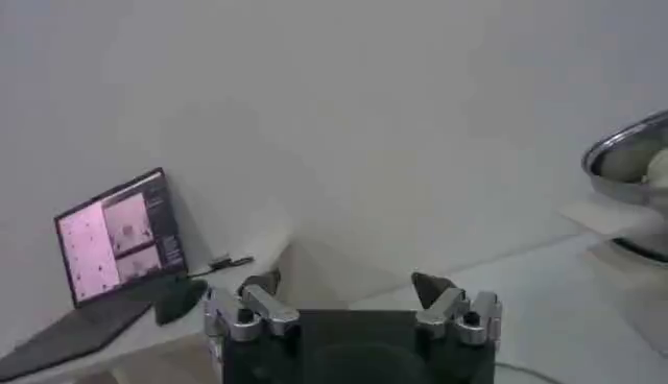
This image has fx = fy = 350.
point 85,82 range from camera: 81.1 cm
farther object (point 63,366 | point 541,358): point 63,366
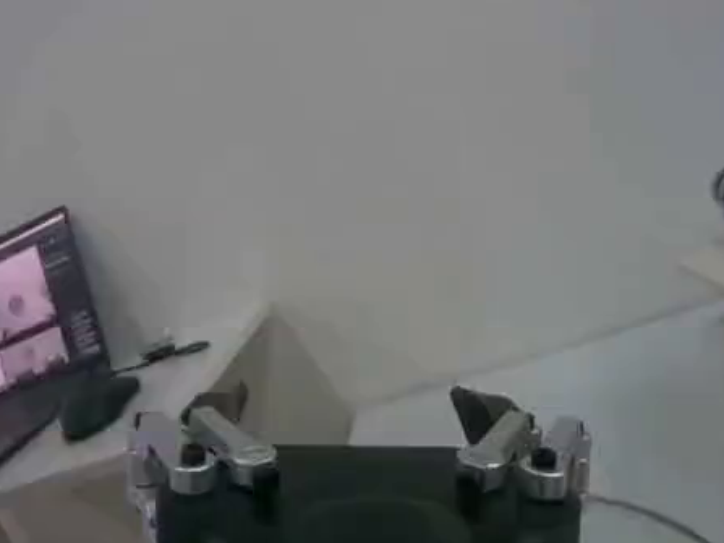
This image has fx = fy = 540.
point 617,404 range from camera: 59.4 cm
